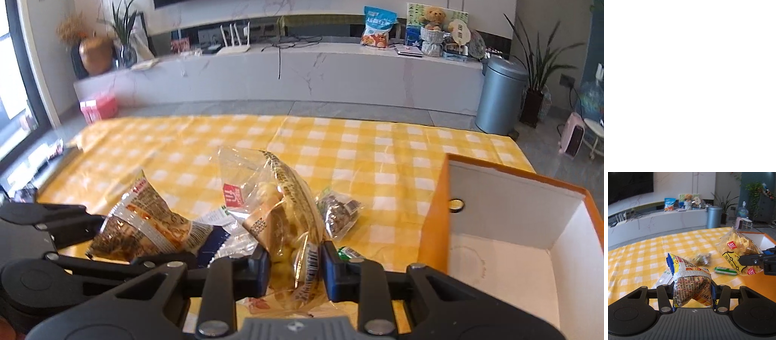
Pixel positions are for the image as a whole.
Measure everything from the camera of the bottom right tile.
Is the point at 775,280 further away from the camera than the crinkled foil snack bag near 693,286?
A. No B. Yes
B

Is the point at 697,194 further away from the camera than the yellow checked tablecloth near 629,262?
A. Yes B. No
A

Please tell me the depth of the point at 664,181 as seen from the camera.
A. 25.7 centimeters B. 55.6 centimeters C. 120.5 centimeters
C

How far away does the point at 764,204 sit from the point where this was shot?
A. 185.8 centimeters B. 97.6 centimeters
A

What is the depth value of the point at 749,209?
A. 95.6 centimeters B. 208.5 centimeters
B

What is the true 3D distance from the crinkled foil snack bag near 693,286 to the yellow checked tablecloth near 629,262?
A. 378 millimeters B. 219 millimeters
A

